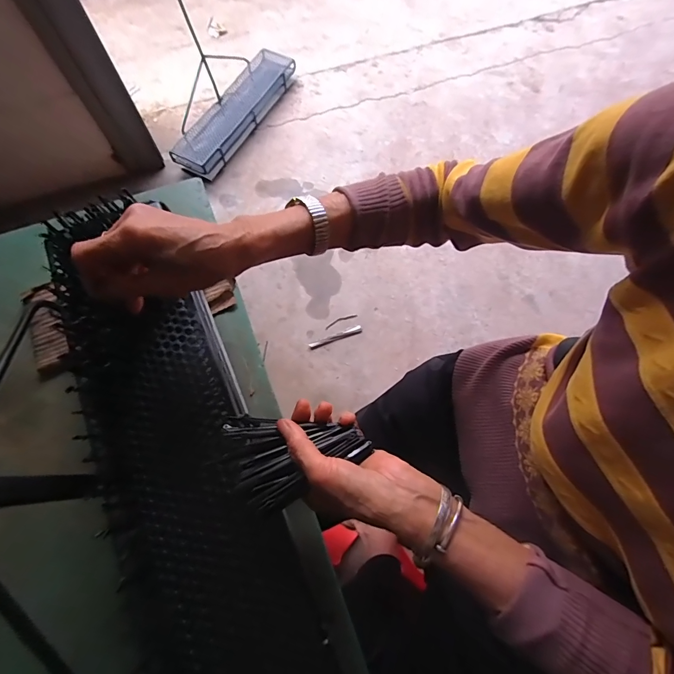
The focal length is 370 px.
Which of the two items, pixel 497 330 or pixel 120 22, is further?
pixel 120 22

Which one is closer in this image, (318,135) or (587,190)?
(587,190)

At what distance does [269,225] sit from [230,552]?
310 millimetres

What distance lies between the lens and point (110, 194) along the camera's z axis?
135.5 cm

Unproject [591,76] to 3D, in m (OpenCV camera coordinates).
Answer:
(1.098, -1.122, 1.595)

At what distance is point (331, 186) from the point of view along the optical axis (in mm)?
1345

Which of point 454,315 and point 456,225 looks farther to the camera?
point 454,315

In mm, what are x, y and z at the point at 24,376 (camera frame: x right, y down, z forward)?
(-405, 51, 475)

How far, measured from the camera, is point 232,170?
4.520 ft

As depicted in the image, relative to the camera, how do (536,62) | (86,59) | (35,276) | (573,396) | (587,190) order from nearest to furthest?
(587,190)
(573,396)
(35,276)
(86,59)
(536,62)

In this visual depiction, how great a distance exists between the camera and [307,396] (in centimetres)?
102.7

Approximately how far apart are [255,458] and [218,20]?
2.298m

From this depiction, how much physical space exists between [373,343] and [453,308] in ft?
0.973

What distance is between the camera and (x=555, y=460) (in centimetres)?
30.7

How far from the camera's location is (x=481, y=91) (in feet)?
5.305

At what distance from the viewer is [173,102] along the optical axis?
158.9 cm

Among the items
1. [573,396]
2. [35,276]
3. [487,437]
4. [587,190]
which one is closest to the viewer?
[587,190]

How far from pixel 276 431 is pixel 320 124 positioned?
1510mm

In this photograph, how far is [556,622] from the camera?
0.856 ft

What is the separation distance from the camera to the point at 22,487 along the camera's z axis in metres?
0.270

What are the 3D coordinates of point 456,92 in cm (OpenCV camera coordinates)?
(51.8, -105.4, 159.4)

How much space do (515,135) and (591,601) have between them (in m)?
1.654

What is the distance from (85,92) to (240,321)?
3.519 ft
